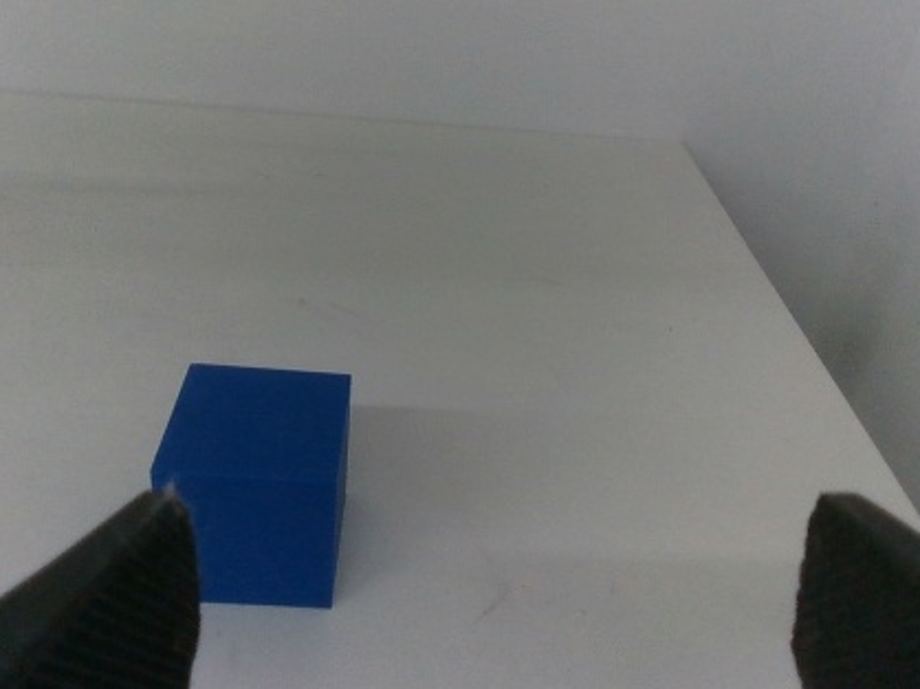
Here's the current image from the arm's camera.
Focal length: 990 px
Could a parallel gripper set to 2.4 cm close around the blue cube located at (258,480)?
No
